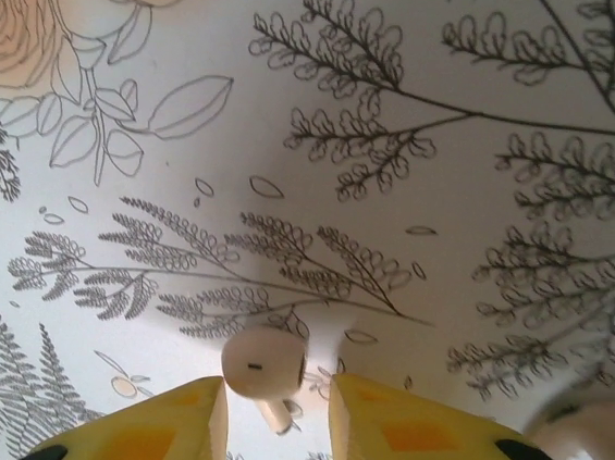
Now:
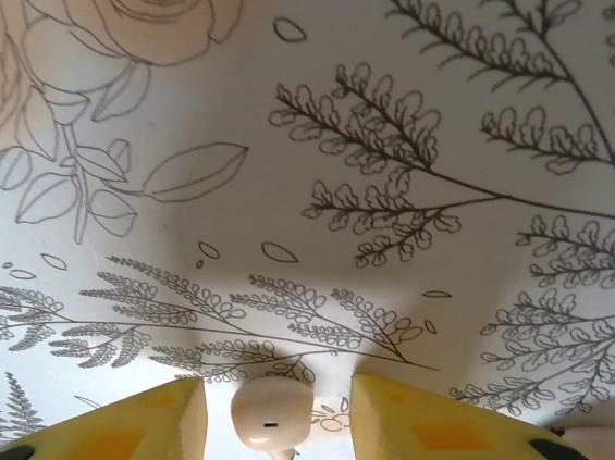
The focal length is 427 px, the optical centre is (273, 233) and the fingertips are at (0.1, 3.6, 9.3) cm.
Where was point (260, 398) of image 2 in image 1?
[253, 348]
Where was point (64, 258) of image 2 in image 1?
[86, 200]
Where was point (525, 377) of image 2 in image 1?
[529, 336]
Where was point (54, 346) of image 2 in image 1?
[78, 295]
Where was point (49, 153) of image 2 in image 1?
[75, 98]
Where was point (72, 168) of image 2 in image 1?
[92, 110]
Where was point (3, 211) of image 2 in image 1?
[40, 156]
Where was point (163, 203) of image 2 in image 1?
[165, 140]
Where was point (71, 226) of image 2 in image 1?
[91, 168]
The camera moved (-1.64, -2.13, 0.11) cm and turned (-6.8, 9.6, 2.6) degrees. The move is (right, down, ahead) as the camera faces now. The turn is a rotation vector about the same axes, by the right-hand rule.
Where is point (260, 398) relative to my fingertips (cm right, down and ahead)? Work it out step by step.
Match in image 1: (253, 348)
Lens distortion: small
With the camera's turn undone = (253, 348) rotated by (6.8, -9.6, -2.6) degrees = (186, 299)
Shift in y = 299 − 398 = -99 px
Pixels from centre = 299 − 233 = 66 px
Depth = (focal length × move down − pixels from centre × move ahead) / shift = (427 × (-2.13) − 66 × 0.11) / (-99) = (-909.51 − 7.26) / (-99) = -916.77 / (-99) = 9.3 cm
Right of the camera = (x − centre x) × depth / focal length = (260 − 273) × 9.3 / 427 = -0.3 cm
Down from the camera = (y − centre y) × depth / focal length = (398 − 233) × 9.3 / 427 = 3.6 cm
Offset = (right, down, depth) − fingertips = (-0.3, 3.6, 9.3) − (0.1, 3.6, 9.3) = (-0.4, 0.0, 0.0) cm
Between the fingers? yes
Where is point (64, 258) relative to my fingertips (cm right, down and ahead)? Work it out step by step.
Match in image 1: (86, 200)
Lens distortion: small
With the camera's turn undone = (86, 200) rotated by (6.8, -9.6, -2.6) degrees = (-14, 154)
Shift in y = 154 − 258 = -104 px
Pixels from centre = 154 − 233 = -79 px
Depth = (focal length × move down − pixels from centre × move ahead) / shift = (427 × (-2.13) − (-79) × 0.11) / (-104) = (-909.51 − (-8.69)) / (-104) = -900.82 / (-104) = 8.7 cm
Right of the camera = (x − centre x) × depth / focal length = (64 − 273) × 8.7 / 427 = -4.3 cm
Down from the camera = (y − centre y) × depth / focal length = (258 − 233) × 8.7 / 427 = 0.5 cm
Offset = (right, down, depth) − fingertips = (-4.3, 0.5, 8.7) − (0.1, 3.6, 9.3) = (-4.4, -3.1, -0.6) cm
Between the fingers? no
